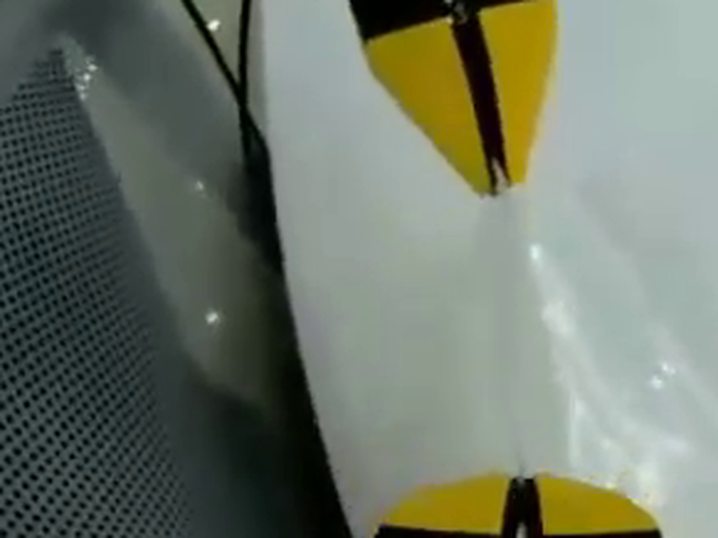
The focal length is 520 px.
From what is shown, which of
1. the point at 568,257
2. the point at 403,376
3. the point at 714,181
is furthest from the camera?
the point at 714,181

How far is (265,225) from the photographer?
270 millimetres

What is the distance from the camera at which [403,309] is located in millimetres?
237

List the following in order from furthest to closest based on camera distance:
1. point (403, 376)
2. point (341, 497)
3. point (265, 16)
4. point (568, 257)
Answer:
point (265, 16) → point (568, 257) → point (403, 376) → point (341, 497)

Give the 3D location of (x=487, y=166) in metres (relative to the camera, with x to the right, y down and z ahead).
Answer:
(0.031, -0.025, 0.123)

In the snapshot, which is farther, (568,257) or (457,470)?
(568,257)

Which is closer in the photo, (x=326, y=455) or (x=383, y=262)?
(x=326, y=455)

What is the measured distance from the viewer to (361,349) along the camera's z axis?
0.744 ft

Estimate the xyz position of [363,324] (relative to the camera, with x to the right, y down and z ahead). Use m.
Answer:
(0.002, 0.025, 0.233)

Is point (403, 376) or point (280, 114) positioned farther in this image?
point (280, 114)

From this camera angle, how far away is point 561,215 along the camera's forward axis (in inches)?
10.52

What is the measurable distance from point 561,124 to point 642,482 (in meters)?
0.227

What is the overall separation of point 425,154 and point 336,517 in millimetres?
197

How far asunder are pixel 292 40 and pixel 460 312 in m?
0.241

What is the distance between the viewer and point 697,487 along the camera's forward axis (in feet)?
0.597

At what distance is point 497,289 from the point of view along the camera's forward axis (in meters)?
0.242

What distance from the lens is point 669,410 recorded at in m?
0.204

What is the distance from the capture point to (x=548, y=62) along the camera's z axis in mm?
112

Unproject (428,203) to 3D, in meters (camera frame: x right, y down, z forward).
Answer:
(0.036, -0.034, 0.272)

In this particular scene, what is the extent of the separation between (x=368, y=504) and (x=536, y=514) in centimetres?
11.5

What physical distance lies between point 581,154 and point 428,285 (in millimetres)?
138

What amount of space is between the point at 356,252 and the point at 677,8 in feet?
1.500

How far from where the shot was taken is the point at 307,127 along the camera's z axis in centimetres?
30.5
